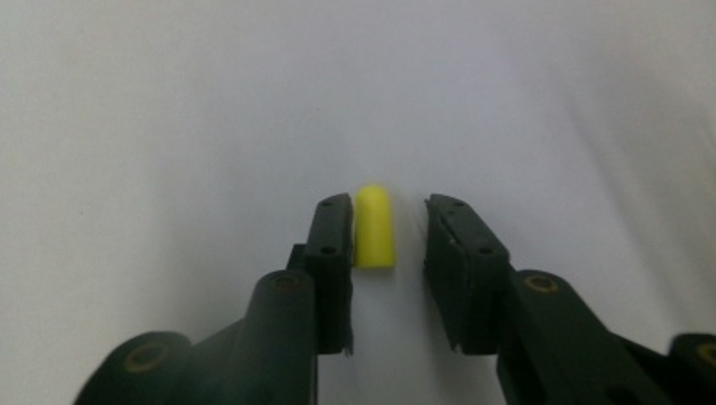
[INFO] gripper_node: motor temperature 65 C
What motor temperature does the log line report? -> The log line reports a motor temperature of 65 C.
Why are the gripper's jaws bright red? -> The jaws aren't red; they are black or very dark grey.
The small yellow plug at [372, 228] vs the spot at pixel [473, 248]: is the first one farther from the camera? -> Yes.
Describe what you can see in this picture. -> A small yellow piece with a rounded top, which looks like a foam earplug, lies on a plain whitish surface. Two dark gripper jaws reach in from the bottom on either side of it, with the left jaw closer to it.
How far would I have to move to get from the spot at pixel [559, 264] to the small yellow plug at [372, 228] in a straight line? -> 2.3 inches.
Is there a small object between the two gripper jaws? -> Yes, there is.
